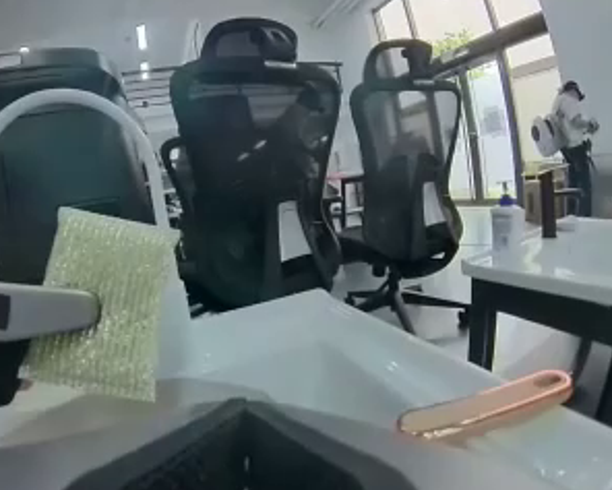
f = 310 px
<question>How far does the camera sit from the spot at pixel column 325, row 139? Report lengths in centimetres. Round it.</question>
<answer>~90 cm</answer>
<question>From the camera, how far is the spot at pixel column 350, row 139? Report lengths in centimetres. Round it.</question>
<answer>~368 cm</answer>
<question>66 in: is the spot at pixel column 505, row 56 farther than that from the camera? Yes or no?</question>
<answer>yes</answer>
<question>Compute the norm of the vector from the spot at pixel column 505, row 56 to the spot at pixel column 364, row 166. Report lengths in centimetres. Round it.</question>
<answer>~463 cm</answer>
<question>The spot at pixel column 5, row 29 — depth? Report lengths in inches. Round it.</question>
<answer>~110 in</answer>
